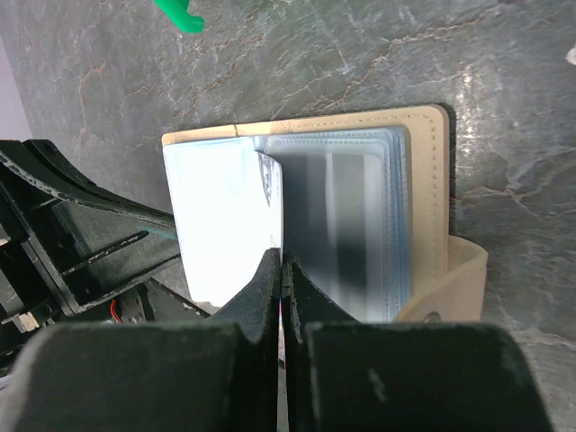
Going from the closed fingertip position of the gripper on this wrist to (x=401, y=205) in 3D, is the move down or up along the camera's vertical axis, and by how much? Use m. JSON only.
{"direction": "up", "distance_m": 0.021}

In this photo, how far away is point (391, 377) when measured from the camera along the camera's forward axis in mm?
31

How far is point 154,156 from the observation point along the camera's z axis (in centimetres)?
24.9

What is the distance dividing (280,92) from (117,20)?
0.517 ft

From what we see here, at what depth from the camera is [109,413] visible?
0.03 metres

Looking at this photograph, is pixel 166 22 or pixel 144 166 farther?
pixel 144 166

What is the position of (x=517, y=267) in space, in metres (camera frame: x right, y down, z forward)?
(0.067, 0.015, 0.102)

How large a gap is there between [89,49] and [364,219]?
0.27 metres

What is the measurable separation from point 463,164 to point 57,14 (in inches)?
14.26

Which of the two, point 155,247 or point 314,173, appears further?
point 155,247

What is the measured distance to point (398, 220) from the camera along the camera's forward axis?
0.388ft

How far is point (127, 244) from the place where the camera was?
0.668 ft

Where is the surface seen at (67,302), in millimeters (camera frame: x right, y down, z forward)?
(-121, 47, 193)

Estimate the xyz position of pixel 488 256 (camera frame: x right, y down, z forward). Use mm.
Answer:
(62, 12, 107)

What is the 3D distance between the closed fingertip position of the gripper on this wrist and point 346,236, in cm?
3.1

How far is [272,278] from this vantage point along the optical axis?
0.363ft

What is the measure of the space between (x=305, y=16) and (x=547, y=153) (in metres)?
0.09

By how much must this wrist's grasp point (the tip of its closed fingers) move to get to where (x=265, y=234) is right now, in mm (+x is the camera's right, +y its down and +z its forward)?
(-8, -9, 23)

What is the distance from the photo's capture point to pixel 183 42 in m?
0.19

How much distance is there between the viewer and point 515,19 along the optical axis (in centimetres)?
8.6

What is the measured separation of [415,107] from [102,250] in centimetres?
18.1

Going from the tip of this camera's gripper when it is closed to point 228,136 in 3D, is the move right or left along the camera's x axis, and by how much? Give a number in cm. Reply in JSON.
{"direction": "left", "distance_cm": 2.8}

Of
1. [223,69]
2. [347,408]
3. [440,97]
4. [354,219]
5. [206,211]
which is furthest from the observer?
[206,211]

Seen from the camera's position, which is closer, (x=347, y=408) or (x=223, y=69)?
(x=347, y=408)

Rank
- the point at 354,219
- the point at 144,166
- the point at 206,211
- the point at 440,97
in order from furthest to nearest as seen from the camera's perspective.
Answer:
the point at 144,166
the point at 206,211
the point at 354,219
the point at 440,97

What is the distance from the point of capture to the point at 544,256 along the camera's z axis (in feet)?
0.32

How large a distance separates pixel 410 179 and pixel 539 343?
0.06m
